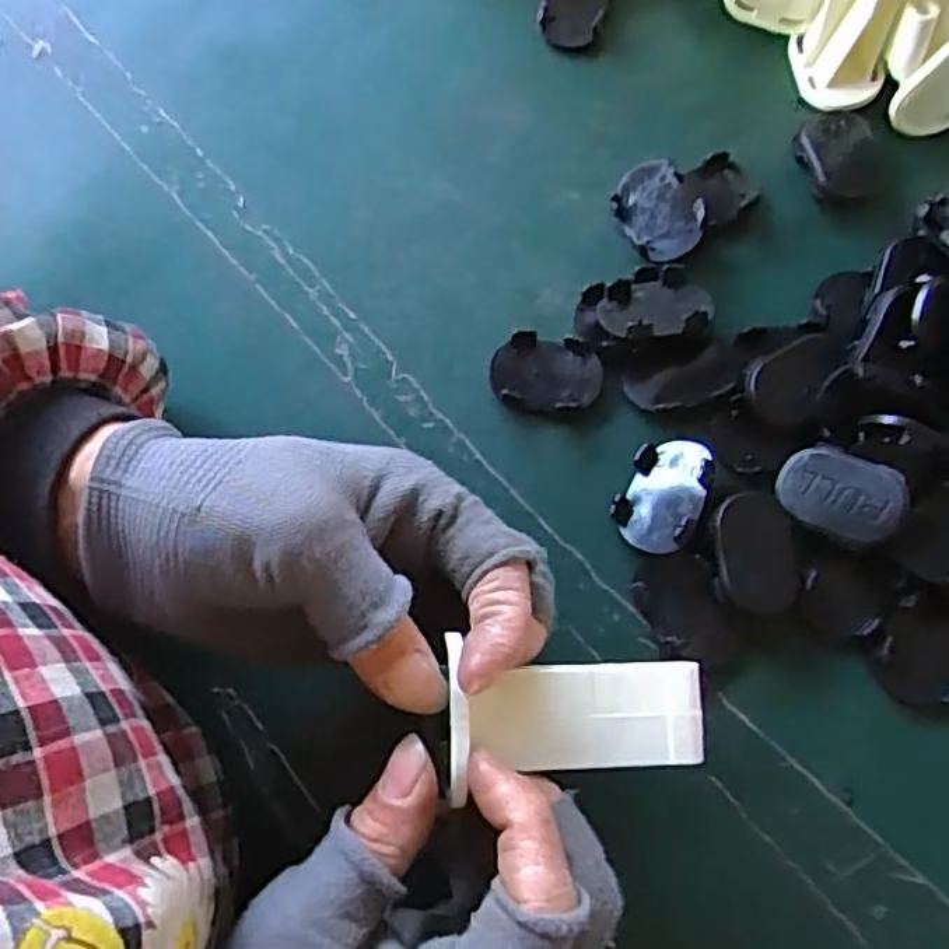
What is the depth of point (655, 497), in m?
0.30
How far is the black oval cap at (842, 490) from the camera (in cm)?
29.5
